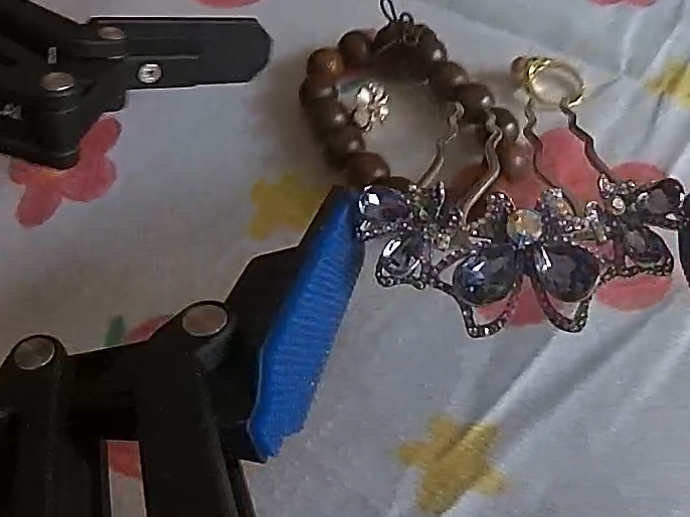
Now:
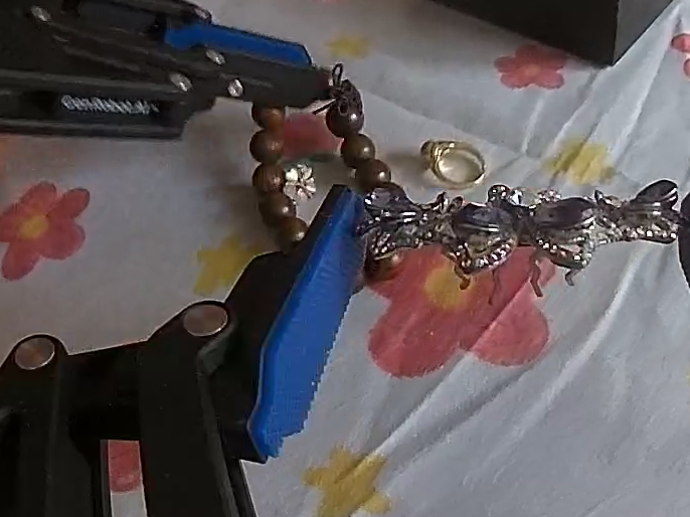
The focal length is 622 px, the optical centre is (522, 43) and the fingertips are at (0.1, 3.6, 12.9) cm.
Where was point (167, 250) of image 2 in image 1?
[214, 189]
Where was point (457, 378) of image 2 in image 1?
[572, 330]
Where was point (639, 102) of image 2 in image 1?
out of view
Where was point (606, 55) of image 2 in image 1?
out of view
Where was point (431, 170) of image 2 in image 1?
[523, 89]
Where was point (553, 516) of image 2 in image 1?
out of view
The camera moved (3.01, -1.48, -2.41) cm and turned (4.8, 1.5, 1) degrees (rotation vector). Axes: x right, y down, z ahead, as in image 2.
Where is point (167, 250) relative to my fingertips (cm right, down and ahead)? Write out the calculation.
In image 1: (214, 189)
Lens distortion: too large to triangulate
Depth by eye ≈ 19.5 cm
Right of the camera ≈ -13.3 cm
Down from the camera ≈ 7.7 cm
From the fingertips = (right, down, depth) − fingertips = (-13.3, 7.7, 19.5) − (0.1, 3.6, 12.9) = (-13.4, 4.1, 6.6) cm
Would closing now pinch that exact spot? no
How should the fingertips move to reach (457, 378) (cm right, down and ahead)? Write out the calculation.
In image 1: (572, 330)
Lens distortion: too large to triangulate
Depth by eye ≈ 16.4 cm
Right of the camera ≈ -1.9 cm
Down from the camera ≈ 9.9 cm
From the fingertips = (right, down, depth) − fingertips = (-1.9, 9.9, 16.4) − (0.1, 3.6, 12.9) = (-2.0, 6.3, 3.5) cm
Would closing now pinch that exact spot? no
